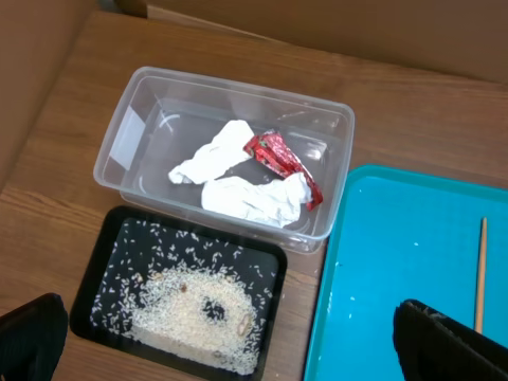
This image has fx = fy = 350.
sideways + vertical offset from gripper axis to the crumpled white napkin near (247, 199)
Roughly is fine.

Right: 2 cm / down: 16 cm

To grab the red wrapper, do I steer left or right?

Right

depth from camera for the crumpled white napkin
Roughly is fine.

51 cm

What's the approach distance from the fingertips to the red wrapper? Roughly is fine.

41 cm

